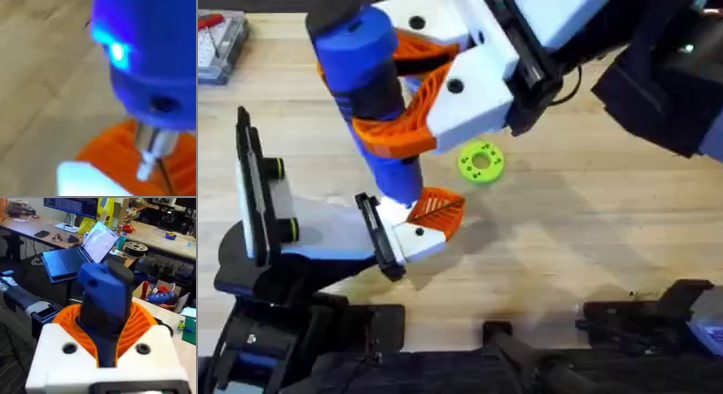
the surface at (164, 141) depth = 5.7 inches.
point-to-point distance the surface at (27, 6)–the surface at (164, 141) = 23.9 inches.
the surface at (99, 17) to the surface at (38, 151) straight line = 13.4 inches.
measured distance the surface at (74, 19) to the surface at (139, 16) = 24.3 inches.
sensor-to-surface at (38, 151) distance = 16.8 inches.
